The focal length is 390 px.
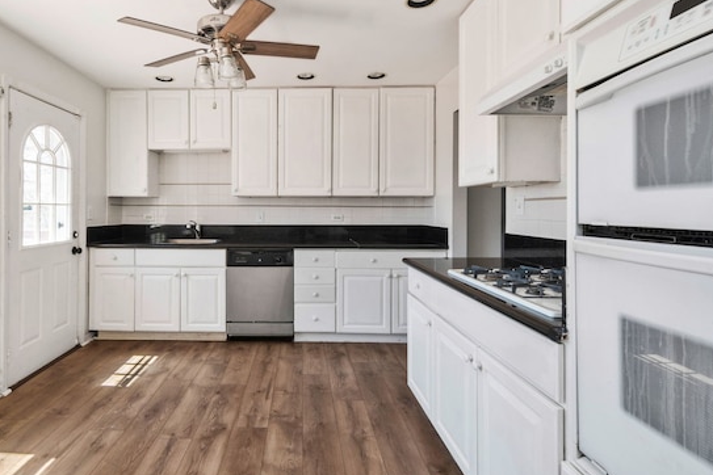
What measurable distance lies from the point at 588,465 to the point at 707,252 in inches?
22.3

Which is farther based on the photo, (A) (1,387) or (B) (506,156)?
(A) (1,387)

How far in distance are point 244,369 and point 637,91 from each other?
9.71ft

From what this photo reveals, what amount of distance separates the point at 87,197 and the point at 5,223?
1.00 m

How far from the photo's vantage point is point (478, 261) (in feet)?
7.37

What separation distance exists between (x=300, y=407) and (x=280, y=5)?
2.41 m

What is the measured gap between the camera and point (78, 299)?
3.51m

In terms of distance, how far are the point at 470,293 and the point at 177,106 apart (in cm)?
356

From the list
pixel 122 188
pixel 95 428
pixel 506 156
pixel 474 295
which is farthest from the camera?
pixel 122 188

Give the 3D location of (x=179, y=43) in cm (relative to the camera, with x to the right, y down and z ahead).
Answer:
(-127, -139, 281)

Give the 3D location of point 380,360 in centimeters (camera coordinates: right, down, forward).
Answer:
(20, 100, 317)

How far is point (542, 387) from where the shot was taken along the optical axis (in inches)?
40.4

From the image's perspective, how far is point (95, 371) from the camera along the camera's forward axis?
9.83 feet

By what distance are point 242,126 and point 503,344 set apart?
10.9 ft

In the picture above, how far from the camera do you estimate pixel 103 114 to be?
381 cm

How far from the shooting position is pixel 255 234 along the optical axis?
412 centimetres

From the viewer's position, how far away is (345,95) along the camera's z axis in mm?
3728

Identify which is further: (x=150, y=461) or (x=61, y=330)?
(x=61, y=330)

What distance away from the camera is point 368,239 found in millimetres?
4071

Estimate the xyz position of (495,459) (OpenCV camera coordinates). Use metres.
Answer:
(0.47, 0.75, 1.30)

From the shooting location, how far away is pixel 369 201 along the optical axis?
4.06m

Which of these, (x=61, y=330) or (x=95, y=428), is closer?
(x=95, y=428)

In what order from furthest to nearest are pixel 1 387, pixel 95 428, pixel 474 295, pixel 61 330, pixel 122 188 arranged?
pixel 122 188, pixel 61 330, pixel 1 387, pixel 95 428, pixel 474 295
